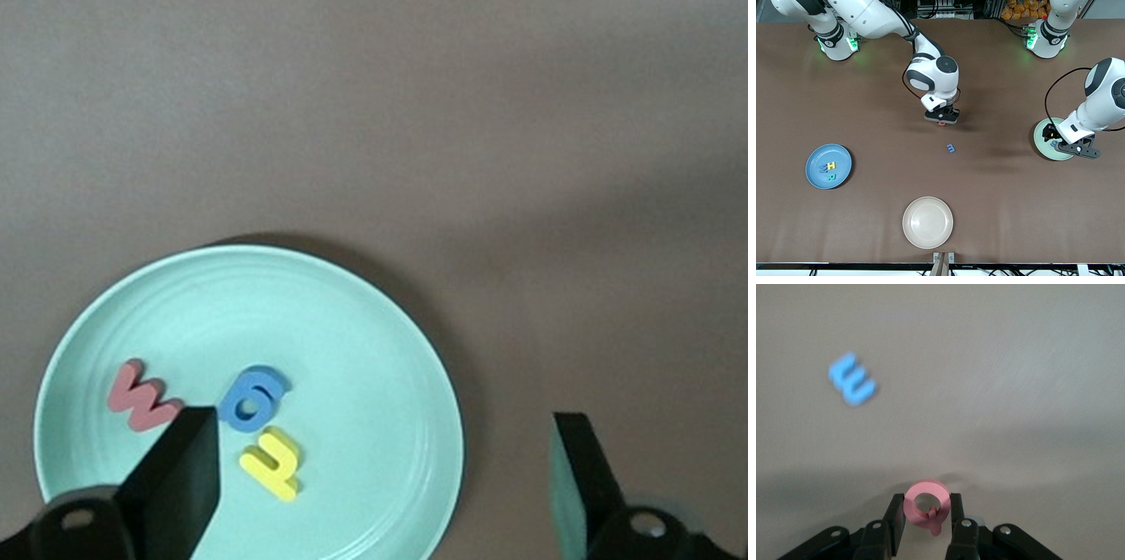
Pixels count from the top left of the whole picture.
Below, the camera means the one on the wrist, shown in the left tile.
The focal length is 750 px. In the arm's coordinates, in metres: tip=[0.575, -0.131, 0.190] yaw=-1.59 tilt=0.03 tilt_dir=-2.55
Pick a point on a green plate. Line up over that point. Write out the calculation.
Green plate: at (370, 336)
Where the gripper would land: (402, 263)
Error right in the image: about -0.016 m
Error up in the image: about -0.033 m
Image right, in the arm's axes = (cos(yaw), sin(yaw)) = (cos(-1.59), sin(-1.59)) = (-0.019, -1.000)
Image up, in the arm's axes = (-sin(yaw), cos(yaw)) = (1.000, -0.019)
Move = error right * image right + error up * image up = -0.016 * (-0.019, -1.000) + (-0.033) * (1.000, -0.019) = (-0.033, 0.017) m
New position = tip + move = (0.575, -0.131) + (-0.033, 0.017) = (0.542, -0.114) m
Distance to move = sqrt((-0.033)^2 + 0.017^2) = 0.037 m
Lined up already (within 0.02 m)? 0.037 >= 0.02, so no
